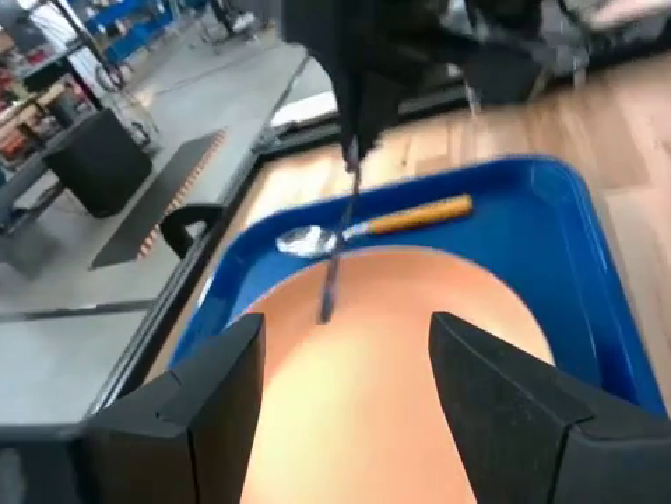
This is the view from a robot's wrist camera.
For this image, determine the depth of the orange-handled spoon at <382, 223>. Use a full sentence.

The orange-handled spoon at <382, 223> is at a depth of 0.44m.

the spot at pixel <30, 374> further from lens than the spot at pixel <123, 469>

yes

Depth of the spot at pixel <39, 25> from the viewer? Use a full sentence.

The spot at pixel <39, 25> has a depth from the camera of 3.47m.

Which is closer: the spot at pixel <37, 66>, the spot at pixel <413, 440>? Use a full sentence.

The spot at pixel <37, 66> and the spot at pixel <413, 440> differ in depth, and the closer of them is the spot at pixel <413, 440>.

